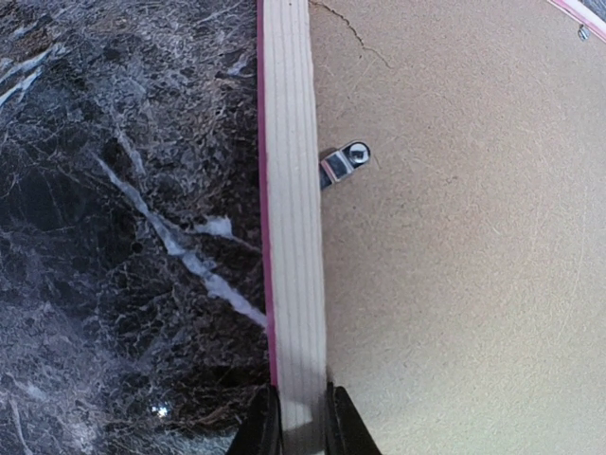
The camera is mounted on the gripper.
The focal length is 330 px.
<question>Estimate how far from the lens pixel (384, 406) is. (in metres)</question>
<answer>0.106 m.</answer>
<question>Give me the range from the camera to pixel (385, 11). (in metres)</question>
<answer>0.105 m.</answer>
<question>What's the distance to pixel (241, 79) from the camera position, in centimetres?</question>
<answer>10.1 cm.</answer>
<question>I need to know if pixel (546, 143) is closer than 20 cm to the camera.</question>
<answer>Yes.</answer>
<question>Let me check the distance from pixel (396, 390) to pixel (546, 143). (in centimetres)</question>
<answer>12.8 cm.</answer>
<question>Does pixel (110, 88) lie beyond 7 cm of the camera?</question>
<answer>Yes.</answer>
